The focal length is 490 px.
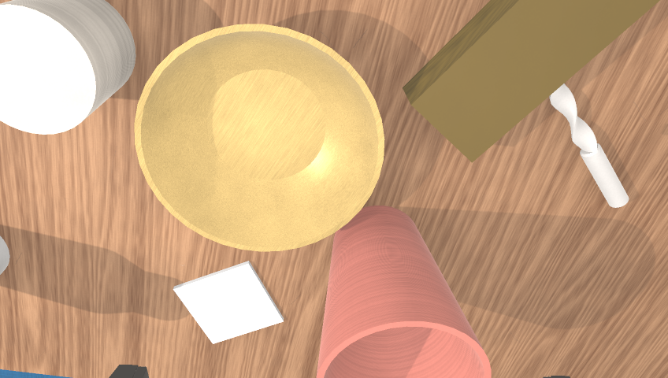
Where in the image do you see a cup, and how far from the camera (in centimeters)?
(392, 294), 21.3 centimeters

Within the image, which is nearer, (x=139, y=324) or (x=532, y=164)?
(x=532, y=164)

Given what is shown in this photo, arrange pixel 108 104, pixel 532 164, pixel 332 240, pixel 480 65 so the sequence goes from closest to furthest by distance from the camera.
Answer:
pixel 480 65, pixel 108 104, pixel 532 164, pixel 332 240

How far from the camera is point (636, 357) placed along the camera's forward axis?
372 mm

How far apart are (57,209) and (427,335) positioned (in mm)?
228

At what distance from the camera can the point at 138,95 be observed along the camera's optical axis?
0.847 ft

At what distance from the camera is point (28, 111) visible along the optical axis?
0.679 ft

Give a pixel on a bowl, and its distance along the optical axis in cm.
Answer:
(259, 137), 26.8 cm

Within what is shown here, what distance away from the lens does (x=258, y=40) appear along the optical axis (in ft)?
0.74

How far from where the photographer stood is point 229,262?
314 millimetres

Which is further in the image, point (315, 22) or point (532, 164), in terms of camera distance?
point (532, 164)

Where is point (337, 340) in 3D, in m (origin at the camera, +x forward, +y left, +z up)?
(0.205, -0.002, -0.064)

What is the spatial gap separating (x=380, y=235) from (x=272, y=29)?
0.12m

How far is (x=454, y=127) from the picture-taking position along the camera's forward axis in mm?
244

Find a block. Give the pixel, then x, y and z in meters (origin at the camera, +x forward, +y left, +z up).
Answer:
[512, 64], at (0.229, -0.084, 0.059)

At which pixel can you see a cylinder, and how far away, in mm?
(60, 61), 197 mm

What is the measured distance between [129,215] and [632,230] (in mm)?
316

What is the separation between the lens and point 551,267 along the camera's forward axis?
0.33m

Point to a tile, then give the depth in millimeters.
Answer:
[229,302], 327 millimeters

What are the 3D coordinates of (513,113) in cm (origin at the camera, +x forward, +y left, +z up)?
(24.1, -8.9, 3.7)

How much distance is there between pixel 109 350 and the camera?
349 mm

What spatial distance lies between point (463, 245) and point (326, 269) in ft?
0.30
